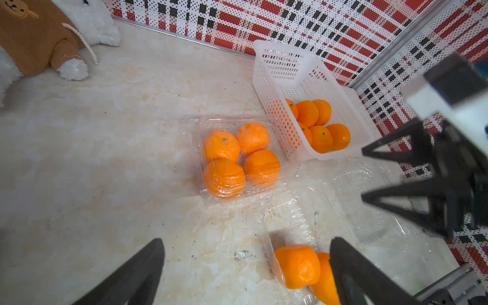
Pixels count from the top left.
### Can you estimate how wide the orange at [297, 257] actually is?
about 62 mm

